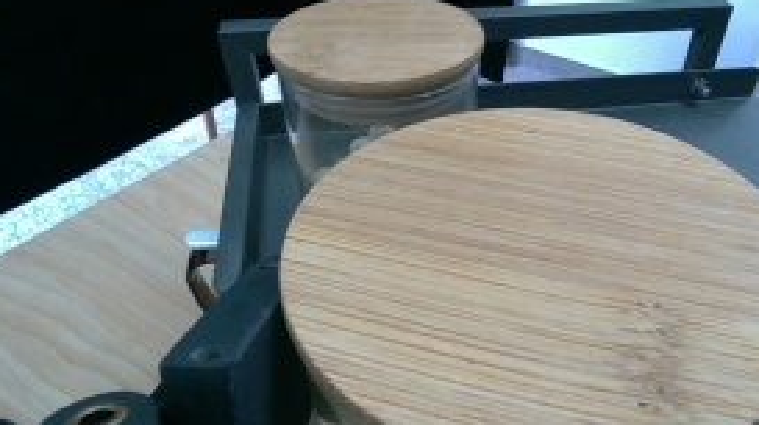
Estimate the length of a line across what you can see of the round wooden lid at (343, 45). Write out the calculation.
True span ≈ 6.1 cm
Edges: (268, 45), (482, 45)
Span in pixels = 482 - 268 = 214 px
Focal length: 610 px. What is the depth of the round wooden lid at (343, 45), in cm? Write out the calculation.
Depth = focal length * true span / span in pixels = 610 * 6.1 / 214 = 17.4 cm
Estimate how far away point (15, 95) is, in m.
0.98
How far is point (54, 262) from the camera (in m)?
0.39
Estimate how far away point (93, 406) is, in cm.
6.4
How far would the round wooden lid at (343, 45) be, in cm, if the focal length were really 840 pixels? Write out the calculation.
Depth = focal length * true span / span in pixels = 840 * 6.1 / 214 = 23.9 cm
